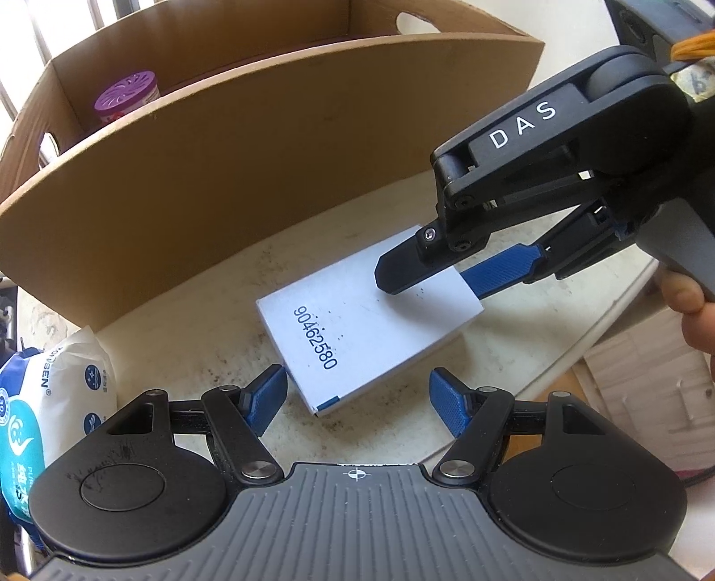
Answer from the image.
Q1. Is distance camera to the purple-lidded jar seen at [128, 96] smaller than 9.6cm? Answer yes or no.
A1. No.

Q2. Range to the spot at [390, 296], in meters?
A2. Approx. 0.141m.

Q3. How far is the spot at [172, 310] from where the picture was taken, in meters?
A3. Approx. 0.174m.

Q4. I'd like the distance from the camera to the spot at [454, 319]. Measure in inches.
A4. Approx. 5.5in.

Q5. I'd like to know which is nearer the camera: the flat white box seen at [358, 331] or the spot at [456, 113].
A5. The flat white box seen at [358, 331].

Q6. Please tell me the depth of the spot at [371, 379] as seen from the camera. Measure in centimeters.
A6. Approx. 12.5cm.

